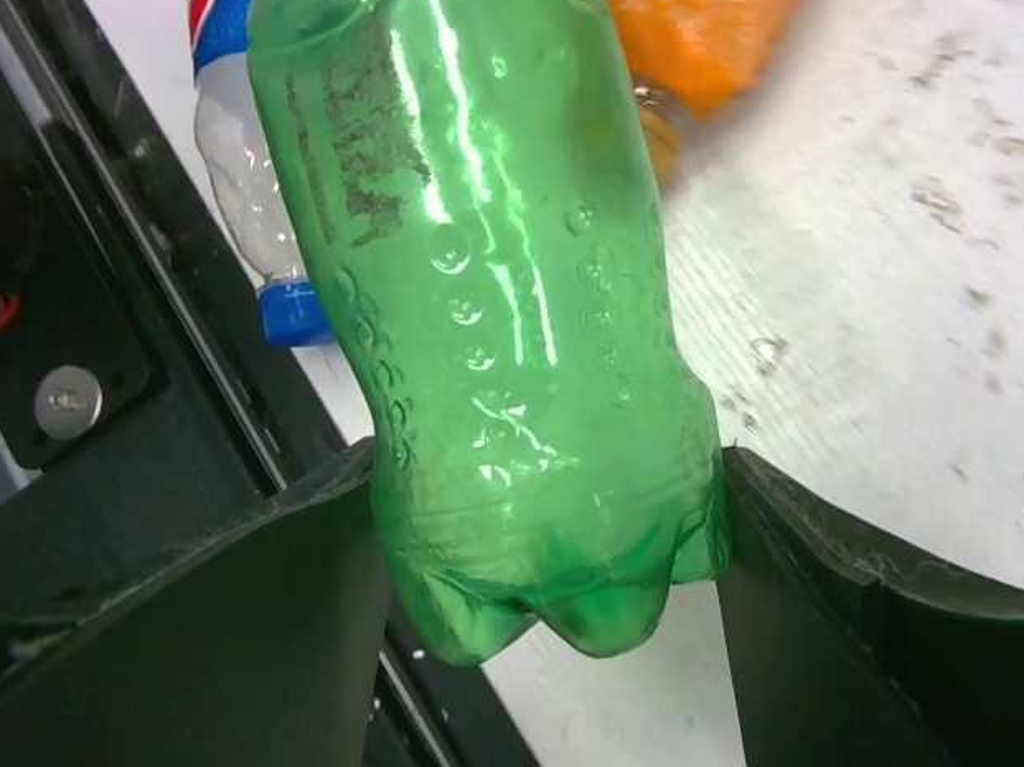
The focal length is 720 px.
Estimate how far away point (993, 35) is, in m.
0.253
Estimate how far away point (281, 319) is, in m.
0.241
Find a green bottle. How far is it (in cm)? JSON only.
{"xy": [502, 304], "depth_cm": 9.8}
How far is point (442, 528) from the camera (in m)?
0.101
